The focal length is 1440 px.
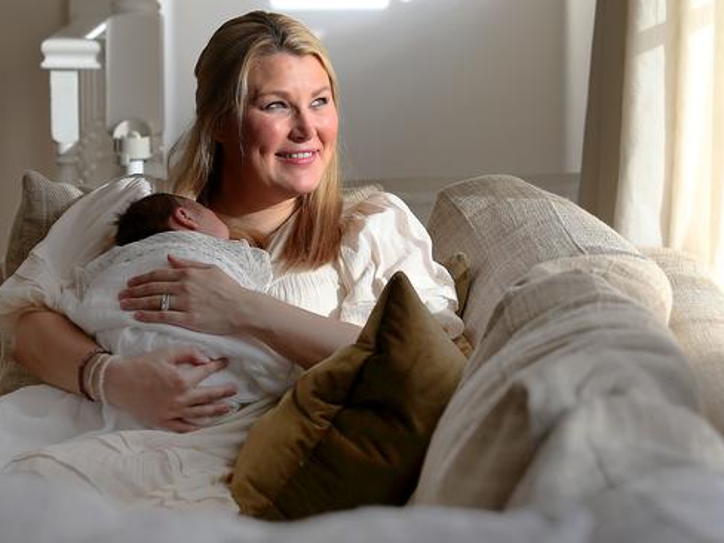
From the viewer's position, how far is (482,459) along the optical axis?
1.17m

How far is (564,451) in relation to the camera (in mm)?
1018

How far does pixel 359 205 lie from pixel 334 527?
5.41 ft

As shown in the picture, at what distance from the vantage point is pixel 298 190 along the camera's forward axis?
2542mm

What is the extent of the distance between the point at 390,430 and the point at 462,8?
2.40 m

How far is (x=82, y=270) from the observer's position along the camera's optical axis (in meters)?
2.39

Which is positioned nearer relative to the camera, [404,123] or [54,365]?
[54,365]

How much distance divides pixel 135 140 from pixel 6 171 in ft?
3.13

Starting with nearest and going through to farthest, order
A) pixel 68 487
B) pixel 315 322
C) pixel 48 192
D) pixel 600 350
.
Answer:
pixel 68 487 → pixel 600 350 → pixel 315 322 → pixel 48 192

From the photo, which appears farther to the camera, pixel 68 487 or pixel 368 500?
pixel 368 500

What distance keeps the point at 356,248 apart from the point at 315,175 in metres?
0.21

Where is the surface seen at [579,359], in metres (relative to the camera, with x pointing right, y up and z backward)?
(0.18, -0.07, -1.19)

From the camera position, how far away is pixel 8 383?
251 centimetres

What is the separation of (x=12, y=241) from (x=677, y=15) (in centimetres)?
133

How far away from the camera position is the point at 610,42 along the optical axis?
10.3ft

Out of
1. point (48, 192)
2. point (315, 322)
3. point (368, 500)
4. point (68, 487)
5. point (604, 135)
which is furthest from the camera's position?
point (604, 135)

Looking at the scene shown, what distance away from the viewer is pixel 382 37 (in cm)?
390

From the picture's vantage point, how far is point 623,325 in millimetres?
1312

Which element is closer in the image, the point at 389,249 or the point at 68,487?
the point at 68,487

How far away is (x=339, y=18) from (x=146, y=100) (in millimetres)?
647

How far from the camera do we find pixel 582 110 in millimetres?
3874

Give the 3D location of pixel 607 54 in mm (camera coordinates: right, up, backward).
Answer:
(542, 479, -3178)

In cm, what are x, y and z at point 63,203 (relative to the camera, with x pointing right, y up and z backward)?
(-56, 13, -266)
